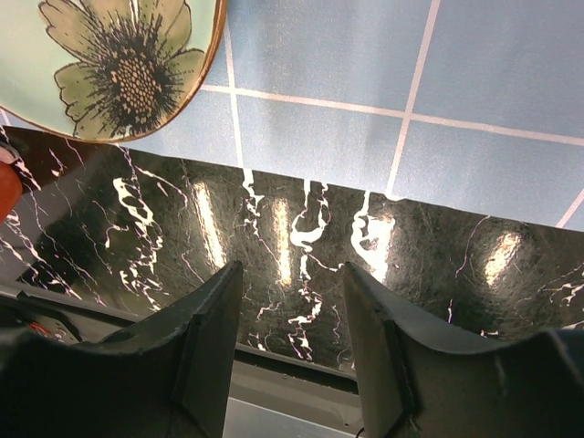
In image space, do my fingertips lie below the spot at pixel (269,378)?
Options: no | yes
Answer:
no
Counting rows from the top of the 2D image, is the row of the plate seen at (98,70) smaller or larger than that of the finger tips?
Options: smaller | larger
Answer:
smaller
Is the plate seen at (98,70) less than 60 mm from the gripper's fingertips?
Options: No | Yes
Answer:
No
